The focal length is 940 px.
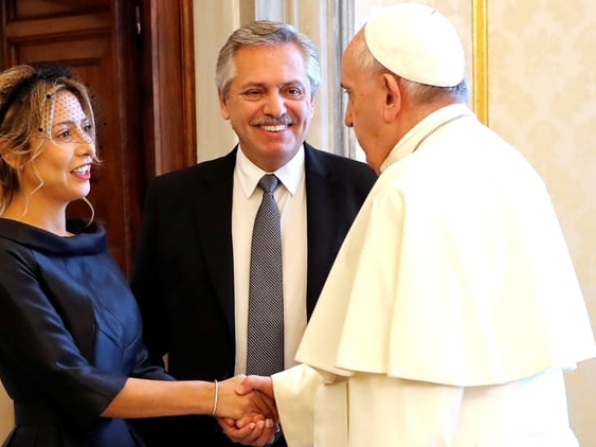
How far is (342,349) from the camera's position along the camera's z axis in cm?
189

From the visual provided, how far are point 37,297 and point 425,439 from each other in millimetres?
991

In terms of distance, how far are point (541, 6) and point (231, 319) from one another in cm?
205

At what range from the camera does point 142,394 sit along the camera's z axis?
93.3 inches

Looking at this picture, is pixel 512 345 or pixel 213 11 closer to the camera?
pixel 512 345

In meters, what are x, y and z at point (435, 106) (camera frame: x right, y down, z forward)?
(0.30, -0.26, 2.08)

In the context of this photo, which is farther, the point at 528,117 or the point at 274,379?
the point at 528,117

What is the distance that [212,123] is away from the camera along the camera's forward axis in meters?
4.54

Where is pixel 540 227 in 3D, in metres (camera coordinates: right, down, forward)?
(0.50, 0.01, 1.97)

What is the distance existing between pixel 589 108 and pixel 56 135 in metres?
2.26

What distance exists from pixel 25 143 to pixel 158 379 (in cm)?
75

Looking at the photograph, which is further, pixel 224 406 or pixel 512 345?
pixel 224 406

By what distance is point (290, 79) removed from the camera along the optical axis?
2.78 metres

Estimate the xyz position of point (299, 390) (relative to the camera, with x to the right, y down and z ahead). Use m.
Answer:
(0.00, 0.44, 2.48)

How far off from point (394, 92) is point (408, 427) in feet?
2.40

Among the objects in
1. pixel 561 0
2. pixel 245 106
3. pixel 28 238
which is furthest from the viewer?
pixel 561 0

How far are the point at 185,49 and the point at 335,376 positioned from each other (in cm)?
281

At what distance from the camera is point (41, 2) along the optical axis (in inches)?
179

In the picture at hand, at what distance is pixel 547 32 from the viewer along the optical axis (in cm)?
384

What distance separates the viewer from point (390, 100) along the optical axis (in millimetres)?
2092

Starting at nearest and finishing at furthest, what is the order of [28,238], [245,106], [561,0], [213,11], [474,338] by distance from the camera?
[474,338]
[28,238]
[245,106]
[561,0]
[213,11]

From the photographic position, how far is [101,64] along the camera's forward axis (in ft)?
14.6

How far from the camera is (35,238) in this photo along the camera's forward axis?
2298mm
